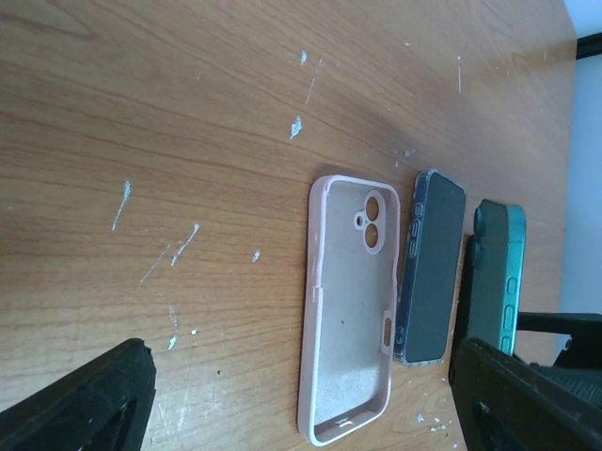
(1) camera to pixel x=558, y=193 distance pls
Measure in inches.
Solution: 24.6
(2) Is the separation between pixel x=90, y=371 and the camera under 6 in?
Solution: Yes
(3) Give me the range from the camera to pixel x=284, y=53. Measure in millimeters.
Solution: 187
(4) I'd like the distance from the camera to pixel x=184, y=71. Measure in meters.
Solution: 0.150
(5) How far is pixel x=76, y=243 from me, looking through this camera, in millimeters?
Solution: 125
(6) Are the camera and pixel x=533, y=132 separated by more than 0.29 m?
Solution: Yes
